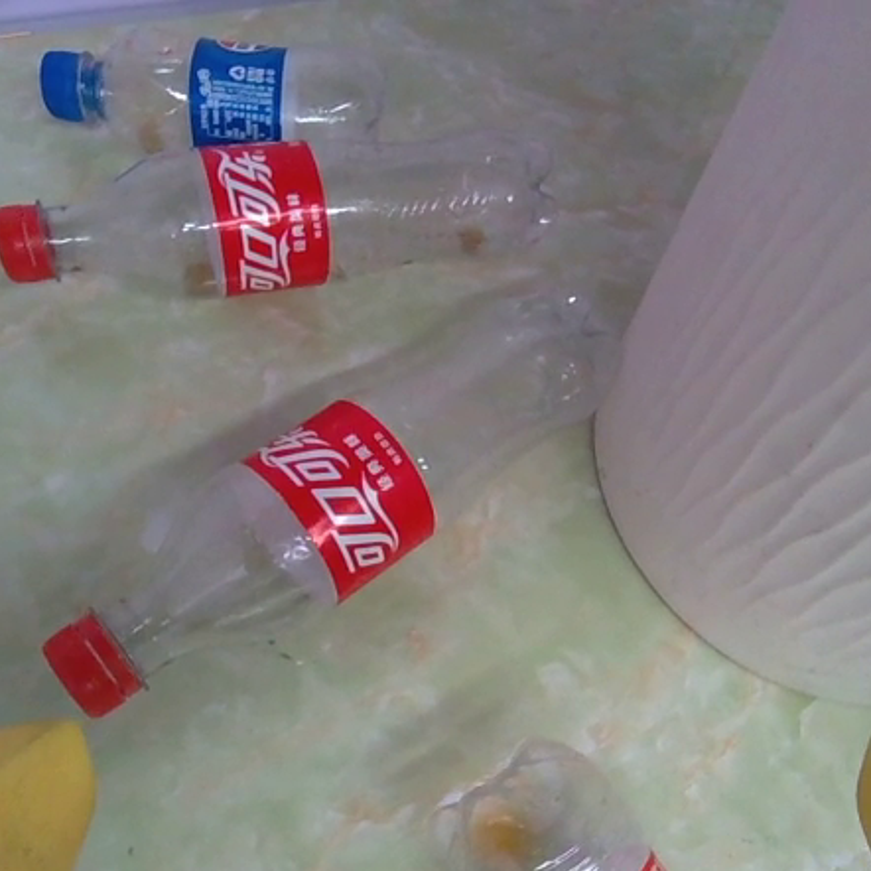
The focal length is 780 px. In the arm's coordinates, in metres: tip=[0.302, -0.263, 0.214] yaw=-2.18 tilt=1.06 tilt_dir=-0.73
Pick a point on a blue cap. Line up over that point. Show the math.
Blue cap: at (60, 67)
Spot straight below the gripper: (351, 851)
Gap right in the picture ≈ -0.167 m
Gap up in the picture ≈ 0.318 m
Picture right, in the arm's axes = (cos(yaw), sin(yaw)) = (cos(-2.18), sin(-2.18)) = (-0.572, -0.820)
Picture up, in the arm's axes = (-sin(yaw), cos(yaw)) = (0.820, -0.572)
Move = gap right × picture right + gap up × picture up = -0.167 × (-0.572, -0.820) + 0.318 × (0.820, -0.572) = (0.356, -0.045) m
Target = tip + move = (0.302, -0.263) + (0.356, -0.045) = (0.658, -0.308) m
Distance to move = √(0.356² + (-0.045)²) = 0.359 m
Lined up before moving (within 0.02 m)? 0.359 ≥ 0.02, so no
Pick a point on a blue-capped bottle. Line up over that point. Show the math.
Blue-capped bottle: at (170, 93)
Spot straight below the gripper: (351, 851)
Gap right in the picture ≈ -0.116 m
Gap up in the picture ≈ 0.311 m
Picture right, in the arm's axes = (cos(yaw), sin(yaw)) = (cos(-2.18), sin(-2.18)) = (-0.572, -0.820)
Picture up, in the arm's axes = (-sin(yaw), cos(yaw)) = (0.820, -0.572)
Move = gap right × picture right + gap up × picture up = -0.116 × (-0.572, -0.820) + 0.311 × (0.820, -0.572) = (0.321, -0.083) m
Target = tip + move = (0.302, -0.263) + (0.321, -0.083) = (0.623, -0.346) m
Distance to move = √(0.321² + (-0.083)²) = 0.332 m
Lined up before moving (within 0.02 m)? 0.332 ≥ 0.02, so no
